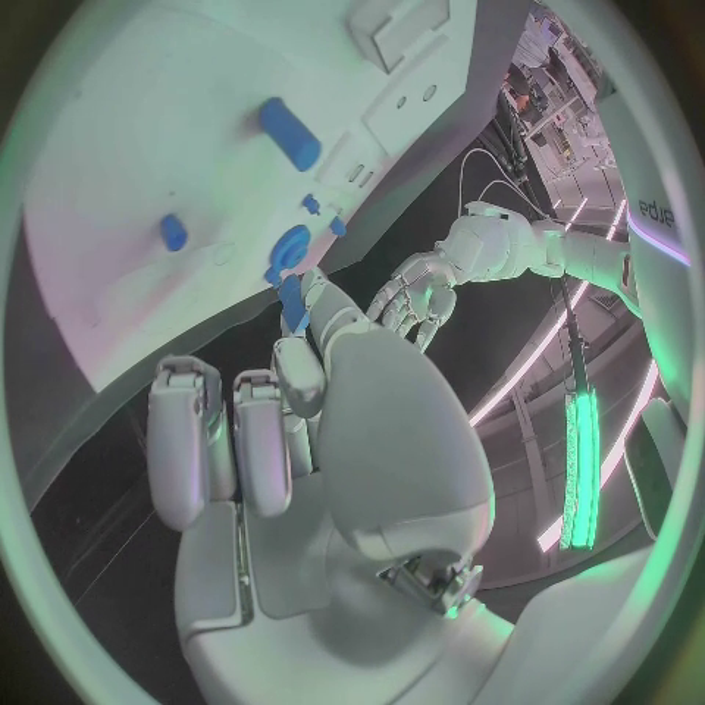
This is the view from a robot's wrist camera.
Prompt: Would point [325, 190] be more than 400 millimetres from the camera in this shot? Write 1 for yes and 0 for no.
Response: 0

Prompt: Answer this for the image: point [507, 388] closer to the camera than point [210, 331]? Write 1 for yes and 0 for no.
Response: 0

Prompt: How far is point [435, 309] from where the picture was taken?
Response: About 270 millimetres

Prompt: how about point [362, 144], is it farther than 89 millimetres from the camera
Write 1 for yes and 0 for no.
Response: 1

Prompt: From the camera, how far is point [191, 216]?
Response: About 84 millimetres

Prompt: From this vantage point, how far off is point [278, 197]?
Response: About 152 millimetres

